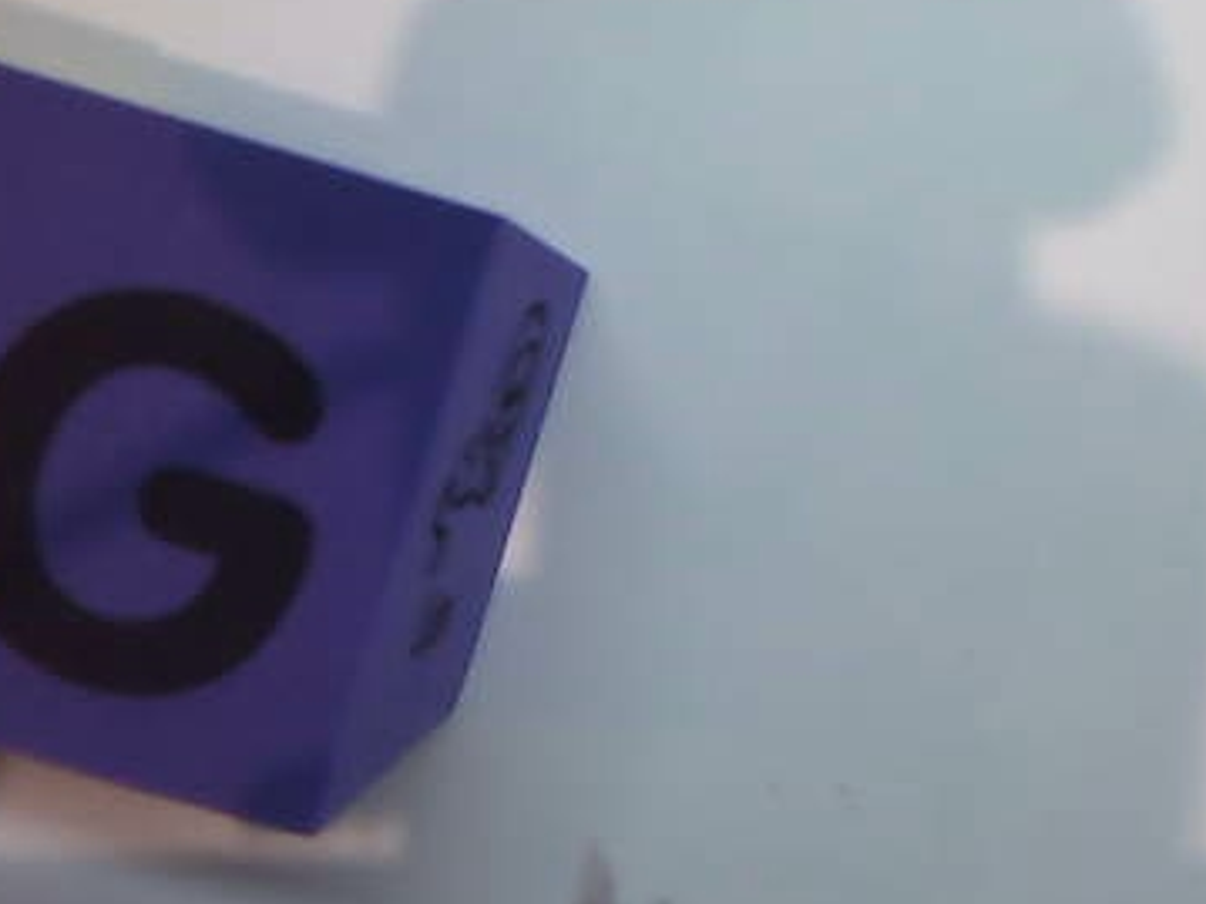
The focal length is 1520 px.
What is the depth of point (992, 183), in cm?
17.3
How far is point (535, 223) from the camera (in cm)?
17.3
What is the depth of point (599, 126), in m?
0.173
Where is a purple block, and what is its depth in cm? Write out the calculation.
Position in the image: (159, 428)
Endpoints: (57, 756), (245, 142)
Apparent span = sqrt((245 - 57)^2 + (756 - 142)^2) = 642 px
True span: about 5.1 cm
Distance from the camera = focal length * true span / apparent span = 1520 * 5.1 / 642 = 12.1 cm
